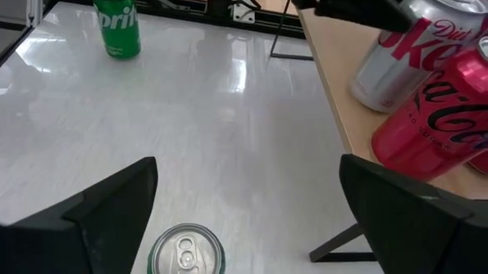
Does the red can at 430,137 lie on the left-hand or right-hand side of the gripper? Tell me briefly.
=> The answer is right.
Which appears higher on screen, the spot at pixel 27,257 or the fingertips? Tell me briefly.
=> In the photo, the fingertips appear higher than the spot at pixel 27,257.
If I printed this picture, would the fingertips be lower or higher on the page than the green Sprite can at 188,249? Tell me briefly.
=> The fingertips are higher in the picture.
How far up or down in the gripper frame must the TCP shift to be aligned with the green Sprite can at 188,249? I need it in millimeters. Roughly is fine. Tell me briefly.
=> It's 111 millimetres down.
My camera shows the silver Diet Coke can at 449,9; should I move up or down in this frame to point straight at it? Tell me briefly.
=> In the picture, up.
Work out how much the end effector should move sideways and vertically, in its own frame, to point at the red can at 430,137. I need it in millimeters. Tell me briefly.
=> The gripper should go 149 millimetres right and 23 millimetres down.
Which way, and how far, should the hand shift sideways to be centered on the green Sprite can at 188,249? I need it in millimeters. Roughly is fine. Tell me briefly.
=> 40 millimetres left or so.
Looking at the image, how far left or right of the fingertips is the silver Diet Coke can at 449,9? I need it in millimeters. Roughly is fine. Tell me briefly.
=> 170 millimetres right, more or less.
